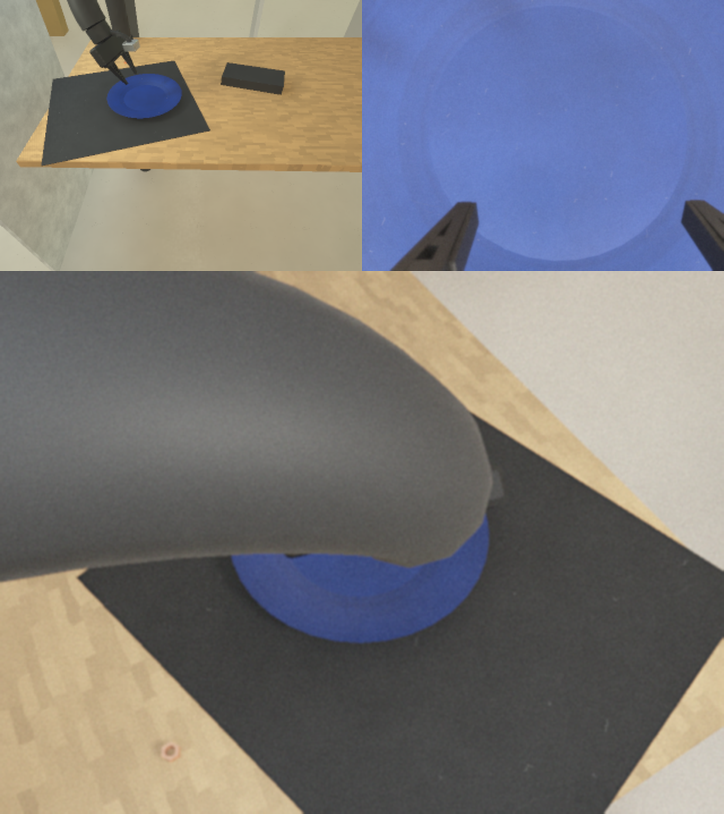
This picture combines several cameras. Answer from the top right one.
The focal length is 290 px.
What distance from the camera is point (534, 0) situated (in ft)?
0.54

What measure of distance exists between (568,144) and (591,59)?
5.0 cm

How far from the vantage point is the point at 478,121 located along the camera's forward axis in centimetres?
15.5

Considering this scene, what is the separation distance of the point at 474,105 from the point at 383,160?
5.2 cm

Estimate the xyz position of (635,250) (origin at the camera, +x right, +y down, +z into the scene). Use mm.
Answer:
(47, 58, 147)

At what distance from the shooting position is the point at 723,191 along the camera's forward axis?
14.8 cm

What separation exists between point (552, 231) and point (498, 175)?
0.131 ft

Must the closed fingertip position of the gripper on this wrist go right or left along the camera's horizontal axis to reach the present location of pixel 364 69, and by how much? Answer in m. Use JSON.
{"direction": "left", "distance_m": 0.101}

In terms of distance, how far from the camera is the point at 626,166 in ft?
0.51

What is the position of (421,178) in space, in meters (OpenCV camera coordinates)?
(-0.062, 0.022, 0.147)

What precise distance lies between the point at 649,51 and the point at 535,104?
0.237 ft

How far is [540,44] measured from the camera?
163 mm

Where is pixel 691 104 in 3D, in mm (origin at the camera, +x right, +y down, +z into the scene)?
(82, -17, 160)

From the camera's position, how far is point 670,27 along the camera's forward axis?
0.533ft

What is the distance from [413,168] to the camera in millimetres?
147

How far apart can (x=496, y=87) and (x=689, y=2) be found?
0.12 meters

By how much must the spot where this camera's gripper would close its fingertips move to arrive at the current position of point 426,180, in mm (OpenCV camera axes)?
(-70, 0, 59)

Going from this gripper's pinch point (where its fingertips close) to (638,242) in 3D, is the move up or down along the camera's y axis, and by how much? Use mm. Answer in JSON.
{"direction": "down", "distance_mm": 32}

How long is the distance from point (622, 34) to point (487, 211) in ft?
0.40

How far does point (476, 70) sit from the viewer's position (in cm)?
15.9

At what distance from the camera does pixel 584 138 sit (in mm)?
156

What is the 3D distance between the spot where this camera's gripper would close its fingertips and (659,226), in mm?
82
